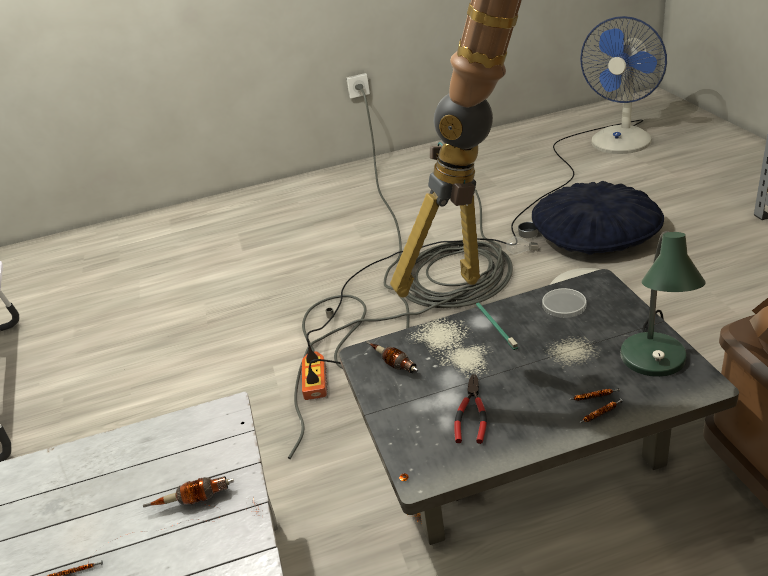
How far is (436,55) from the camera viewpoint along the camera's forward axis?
118.36 inches

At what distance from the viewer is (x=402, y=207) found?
2741 mm

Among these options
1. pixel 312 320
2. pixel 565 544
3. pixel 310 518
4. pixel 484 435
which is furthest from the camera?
pixel 312 320

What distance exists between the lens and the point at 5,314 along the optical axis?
2485mm

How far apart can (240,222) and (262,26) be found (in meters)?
0.742

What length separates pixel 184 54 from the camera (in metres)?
2.734

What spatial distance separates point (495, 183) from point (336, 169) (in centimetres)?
70.2

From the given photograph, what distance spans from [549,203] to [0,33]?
197.2 cm

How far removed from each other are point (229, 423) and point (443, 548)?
0.511m

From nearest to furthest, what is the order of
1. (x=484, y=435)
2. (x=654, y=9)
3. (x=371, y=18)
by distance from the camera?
(x=484, y=435)
(x=371, y=18)
(x=654, y=9)

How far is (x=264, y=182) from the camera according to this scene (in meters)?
3.083

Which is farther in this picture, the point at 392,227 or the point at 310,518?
the point at 392,227

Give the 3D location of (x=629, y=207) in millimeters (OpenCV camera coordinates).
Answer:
(771, -253, 2299)

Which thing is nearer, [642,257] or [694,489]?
[694,489]

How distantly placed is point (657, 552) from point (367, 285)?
1.203m

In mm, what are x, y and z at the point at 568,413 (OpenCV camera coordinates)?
(345, 235, 1368)

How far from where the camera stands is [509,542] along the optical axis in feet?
4.894

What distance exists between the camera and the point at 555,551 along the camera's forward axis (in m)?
1.461

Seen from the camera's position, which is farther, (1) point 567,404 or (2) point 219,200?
(2) point 219,200

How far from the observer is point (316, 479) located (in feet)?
5.572

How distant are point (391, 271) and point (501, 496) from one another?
38.33 inches

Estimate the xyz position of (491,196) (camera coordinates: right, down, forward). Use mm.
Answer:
(400, -340, 2720)

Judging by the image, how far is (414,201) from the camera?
2768 mm
